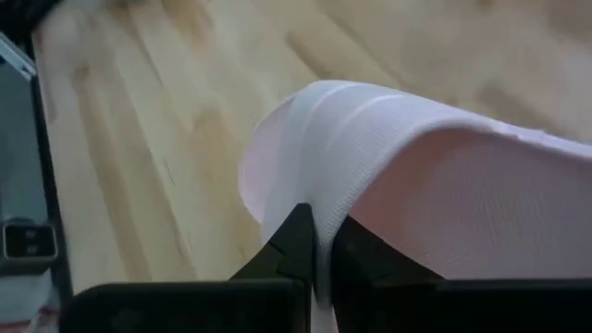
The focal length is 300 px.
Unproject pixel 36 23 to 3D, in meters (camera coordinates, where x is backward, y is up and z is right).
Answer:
(-0.519, 0.243, -0.447)

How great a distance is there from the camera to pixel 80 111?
0.394m

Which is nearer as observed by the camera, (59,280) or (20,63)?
(59,280)

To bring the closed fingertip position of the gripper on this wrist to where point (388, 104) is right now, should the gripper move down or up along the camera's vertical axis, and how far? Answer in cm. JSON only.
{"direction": "up", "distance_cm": 3.9}

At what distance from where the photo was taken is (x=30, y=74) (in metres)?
0.479

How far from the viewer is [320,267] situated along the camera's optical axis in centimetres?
8.3

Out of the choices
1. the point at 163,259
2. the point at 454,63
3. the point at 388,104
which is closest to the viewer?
the point at 388,104

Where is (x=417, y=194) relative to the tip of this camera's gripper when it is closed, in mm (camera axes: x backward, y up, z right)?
(-30, 4, 46)

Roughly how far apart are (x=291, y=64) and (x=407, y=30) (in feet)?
0.321

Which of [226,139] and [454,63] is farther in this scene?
[226,139]

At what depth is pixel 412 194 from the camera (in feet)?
0.456

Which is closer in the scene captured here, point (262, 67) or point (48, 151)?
point (262, 67)

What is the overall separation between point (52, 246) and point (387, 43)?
38.5cm

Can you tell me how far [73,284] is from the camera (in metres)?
0.307

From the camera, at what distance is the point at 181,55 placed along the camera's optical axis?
13.29 inches

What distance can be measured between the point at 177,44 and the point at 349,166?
0.327m

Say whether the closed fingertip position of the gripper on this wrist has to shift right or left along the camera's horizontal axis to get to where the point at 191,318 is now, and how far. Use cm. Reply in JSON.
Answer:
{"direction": "left", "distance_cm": 2.3}

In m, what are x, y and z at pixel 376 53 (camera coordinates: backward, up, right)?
(-0.237, 0.087, 0.064)

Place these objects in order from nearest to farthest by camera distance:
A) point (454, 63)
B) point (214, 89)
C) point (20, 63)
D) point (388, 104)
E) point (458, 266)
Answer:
point (388, 104) → point (458, 266) → point (454, 63) → point (214, 89) → point (20, 63)

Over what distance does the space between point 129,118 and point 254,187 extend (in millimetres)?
242

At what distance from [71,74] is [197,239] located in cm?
35.3

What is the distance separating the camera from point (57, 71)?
45.1 cm

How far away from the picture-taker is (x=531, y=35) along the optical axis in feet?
0.635

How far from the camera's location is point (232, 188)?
0.847ft

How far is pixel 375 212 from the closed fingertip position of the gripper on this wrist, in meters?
0.041

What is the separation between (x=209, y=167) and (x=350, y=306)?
227 millimetres

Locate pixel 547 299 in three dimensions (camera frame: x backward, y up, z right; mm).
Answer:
(-35, -16, 30)
